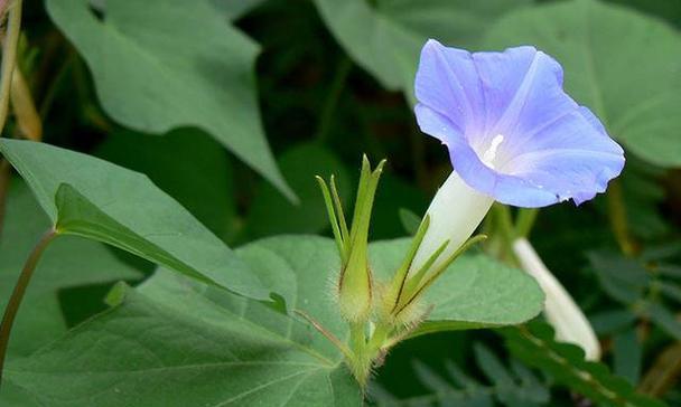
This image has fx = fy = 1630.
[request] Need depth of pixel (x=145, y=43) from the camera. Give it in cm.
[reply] Approx. 39.3 centimetres.
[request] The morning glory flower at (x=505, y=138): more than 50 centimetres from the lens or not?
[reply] Nope.
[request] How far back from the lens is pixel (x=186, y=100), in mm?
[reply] Approx. 382 millimetres.
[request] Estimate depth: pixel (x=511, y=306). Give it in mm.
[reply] Approx. 298 millimetres.
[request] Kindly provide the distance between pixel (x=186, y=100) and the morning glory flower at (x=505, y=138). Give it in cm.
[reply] Approx. 12.4 centimetres.
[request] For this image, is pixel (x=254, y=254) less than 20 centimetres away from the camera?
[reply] Nope.
